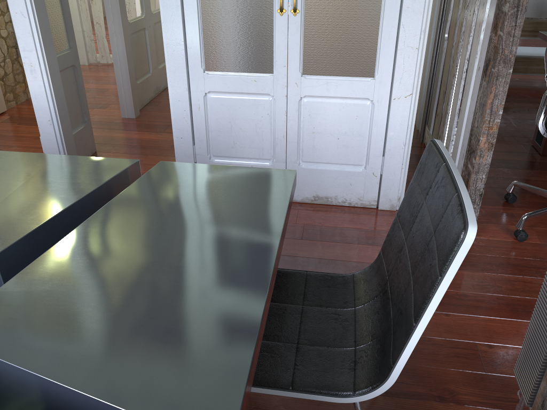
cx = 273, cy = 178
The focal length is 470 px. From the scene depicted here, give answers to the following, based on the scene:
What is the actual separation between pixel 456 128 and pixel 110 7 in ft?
9.24

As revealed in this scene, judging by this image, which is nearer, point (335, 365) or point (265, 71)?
point (335, 365)

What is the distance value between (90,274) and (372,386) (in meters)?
0.68

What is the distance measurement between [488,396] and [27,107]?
13.5 ft

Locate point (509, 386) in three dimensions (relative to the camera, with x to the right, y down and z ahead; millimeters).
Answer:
(803, 707, 1606)

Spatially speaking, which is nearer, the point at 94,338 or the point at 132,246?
the point at 94,338

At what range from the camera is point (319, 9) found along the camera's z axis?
2.22m

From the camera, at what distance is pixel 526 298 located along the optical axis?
200 cm

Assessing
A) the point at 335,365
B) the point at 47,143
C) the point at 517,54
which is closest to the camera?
the point at 335,365

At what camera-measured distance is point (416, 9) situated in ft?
7.01

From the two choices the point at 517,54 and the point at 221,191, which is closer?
the point at 221,191

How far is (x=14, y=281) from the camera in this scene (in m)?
1.08

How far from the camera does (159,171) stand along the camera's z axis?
1.58 m

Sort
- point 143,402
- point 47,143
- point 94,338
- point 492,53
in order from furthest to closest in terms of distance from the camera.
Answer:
point 47,143, point 492,53, point 94,338, point 143,402

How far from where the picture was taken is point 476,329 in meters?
1.84

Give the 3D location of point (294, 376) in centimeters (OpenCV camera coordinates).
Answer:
(5, 45, 108)

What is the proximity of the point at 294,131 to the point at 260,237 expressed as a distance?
4.39 ft

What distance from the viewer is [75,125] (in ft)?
10.1

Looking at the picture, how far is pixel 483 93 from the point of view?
2098 millimetres

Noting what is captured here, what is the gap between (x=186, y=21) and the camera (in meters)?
2.32

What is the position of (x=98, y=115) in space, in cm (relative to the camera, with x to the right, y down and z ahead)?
(-148, -54, 401)

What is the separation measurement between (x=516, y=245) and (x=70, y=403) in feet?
7.07

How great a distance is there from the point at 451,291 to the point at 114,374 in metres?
1.59
